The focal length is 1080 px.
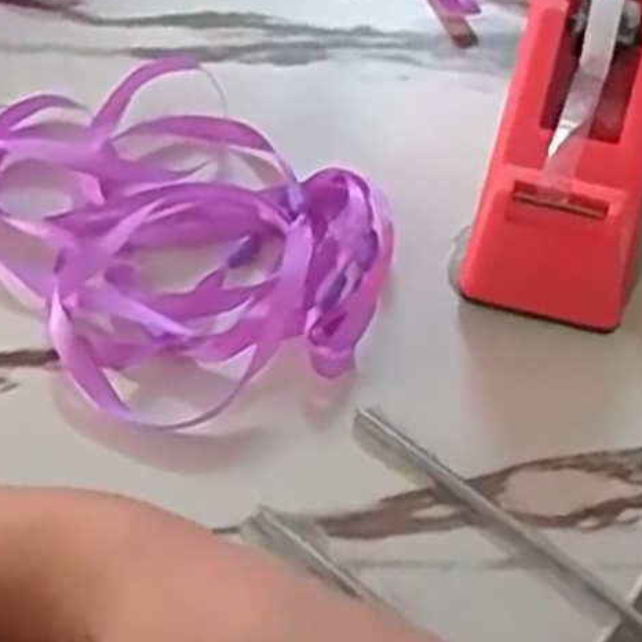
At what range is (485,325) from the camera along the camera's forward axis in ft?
1.332

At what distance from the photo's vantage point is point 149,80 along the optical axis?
459 mm

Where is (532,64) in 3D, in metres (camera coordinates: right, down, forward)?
(0.076, -0.092, 0.385)

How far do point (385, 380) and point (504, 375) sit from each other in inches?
1.79

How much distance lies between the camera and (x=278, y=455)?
0.383 metres

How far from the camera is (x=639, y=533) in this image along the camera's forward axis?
1.179 ft

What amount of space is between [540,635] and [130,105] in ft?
0.855

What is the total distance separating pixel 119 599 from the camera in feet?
0.766

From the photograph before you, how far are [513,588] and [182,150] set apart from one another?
215 mm

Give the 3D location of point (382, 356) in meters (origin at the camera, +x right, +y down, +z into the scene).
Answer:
(0.023, 0.013, 0.395)

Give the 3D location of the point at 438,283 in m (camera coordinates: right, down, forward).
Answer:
(0.046, -0.014, 0.413)

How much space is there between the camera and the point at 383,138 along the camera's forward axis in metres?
0.445

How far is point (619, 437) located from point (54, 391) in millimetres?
202

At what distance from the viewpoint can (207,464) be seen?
0.382 m

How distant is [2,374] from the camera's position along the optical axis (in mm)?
405

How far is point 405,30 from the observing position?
0.478 metres
